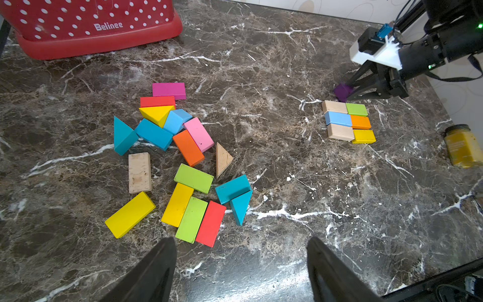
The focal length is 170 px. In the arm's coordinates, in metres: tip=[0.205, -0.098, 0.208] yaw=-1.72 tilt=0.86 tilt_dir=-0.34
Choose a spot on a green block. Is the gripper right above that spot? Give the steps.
Green block: at (197, 205)
Where the gripper would land: (214, 230)
Gap right in the picture ~ -0.030 m
Gap up in the picture ~ 0.035 m
Picture right, in the arm's axes = (cos(yaw), sin(yaw)) = (cos(-1.72), sin(-1.72)) = (-0.149, -0.989)
Picture up, in the arm's axes = (-sin(yaw), cos(yaw)) = (0.989, -0.149)
Move = gap right * picture right + gap up * picture up = -0.030 * (-0.149, -0.989) + 0.035 * (0.989, -0.149) = (0.039, 0.024) m
Goal = tip + move = (0.205, -0.098) + (0.039, 0.024) = (0.244, -0.074) m
Distance to move = sqrt(0.039**2 + 0.024**2) = 0.046 m
Lined up (within 0.02 m)? 0.046 >= 0.02, so no
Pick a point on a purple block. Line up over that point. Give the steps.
Purple block: at (163, 89)
Where the gripper would land: (214, 230)
Gap right in the picture ~ -0.110 m
Gap up in the picture ~ 0.237 m
Picture right, in the arm's axes = (cos(yaw), sin(yaw)) = (cos(-1.72), sin(-1.72)) = (-0.149, -0.989)
Picture up, in the arm's axes = (-sin(yaw), cos(yaw)) = (0.989, -0.149)
Move = gap right * picture right + gap up * picture up = -0.110 * (-0.149, -0.989) + 0.237 * (0.989, -0.149) = (0.251, 0.073) m
Goal = tip + move = (0.205, -0.098) + (0.251, 0.073) = (0.456, -0.025) m
Distance to move = sqrt(0.251**2 + 0.073**2) = 0.261 m
Already lined up (within 0.02 m)? 0.261 >= 0.02, so no
